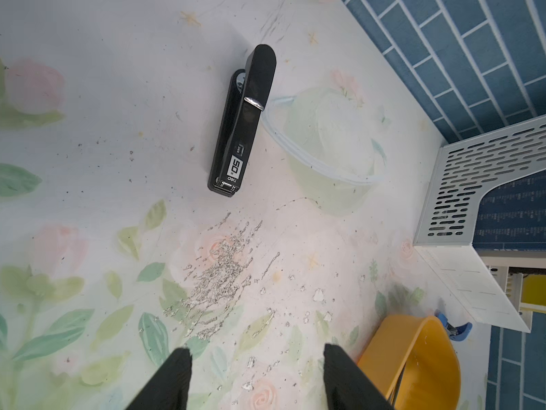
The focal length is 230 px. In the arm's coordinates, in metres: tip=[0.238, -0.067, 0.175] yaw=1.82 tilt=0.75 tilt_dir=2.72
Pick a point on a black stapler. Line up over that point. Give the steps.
Black stapler: at (242, 120)
Going straight down, the gripper lands at: (177, 281)
Error right in the image ~ 0.052 m
Error up in the image ~ 0.155 m
Image right, in the arm's axes = (cos(yaw), sin(yaw)) = (cos(1.82), sin(1.82)) = (-0.247, 0.969)
Image up, in the arm's axes = (-sin(yaw), cos(yaw)) = (-0.969, -0.247)
Move = error right * image right + error up * image up = 0.052 * (-0.247, 0.969) + 0.155 * (-0.969, -0.247) = (-0.163, 0.012) m
New position = tip + move = (0.238, -0.067) + (-0.163, 0.012) = (0.075, -0.055) m
Distance to move = sqrt((-0.163)**2 + 0.012**2) = 0.163 m
Already lined up (within 0.02 m)? 0.163 >= 0.02, so no
